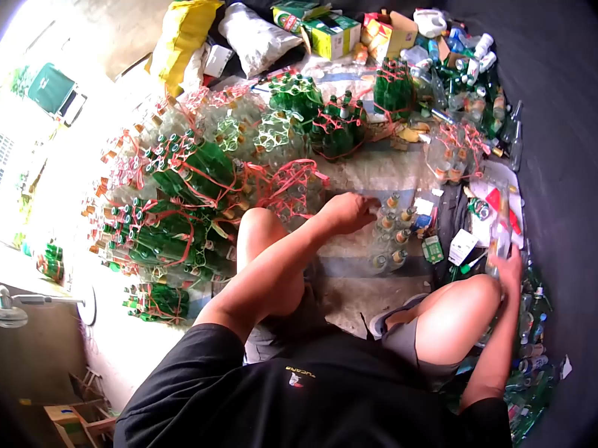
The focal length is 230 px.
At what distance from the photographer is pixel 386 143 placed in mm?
976

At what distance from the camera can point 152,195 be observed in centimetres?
67.4

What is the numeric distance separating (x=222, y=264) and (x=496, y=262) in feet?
3.00

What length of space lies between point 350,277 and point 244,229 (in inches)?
21.86

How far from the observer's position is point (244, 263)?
0.46 meters

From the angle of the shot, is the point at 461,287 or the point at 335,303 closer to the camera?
the point at 461,287

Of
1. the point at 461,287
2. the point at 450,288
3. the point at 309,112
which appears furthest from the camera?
the point at 309,112

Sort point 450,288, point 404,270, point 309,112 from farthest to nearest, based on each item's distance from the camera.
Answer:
point 309,112, point 404,270, point 450,288

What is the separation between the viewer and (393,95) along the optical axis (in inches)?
34.43

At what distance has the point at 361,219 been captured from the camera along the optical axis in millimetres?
468

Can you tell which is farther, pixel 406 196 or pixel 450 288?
pixel 406 196

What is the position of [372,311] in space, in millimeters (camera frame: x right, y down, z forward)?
(283, 344, 824)

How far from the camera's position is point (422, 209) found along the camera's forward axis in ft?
2.90

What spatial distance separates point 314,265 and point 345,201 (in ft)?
1.50

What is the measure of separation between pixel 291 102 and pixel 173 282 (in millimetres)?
959

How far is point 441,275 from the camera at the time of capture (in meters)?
0.80

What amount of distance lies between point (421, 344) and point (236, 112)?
1.21 m

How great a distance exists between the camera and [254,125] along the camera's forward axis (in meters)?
1.09

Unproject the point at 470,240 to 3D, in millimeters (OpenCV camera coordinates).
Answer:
(719, 77, 770)

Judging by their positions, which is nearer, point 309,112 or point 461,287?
point 461,287

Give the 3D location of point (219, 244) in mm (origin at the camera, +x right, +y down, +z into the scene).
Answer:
(-316, 82, 876)

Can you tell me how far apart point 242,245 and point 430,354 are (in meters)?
0.45

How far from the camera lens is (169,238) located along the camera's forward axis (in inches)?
25.05
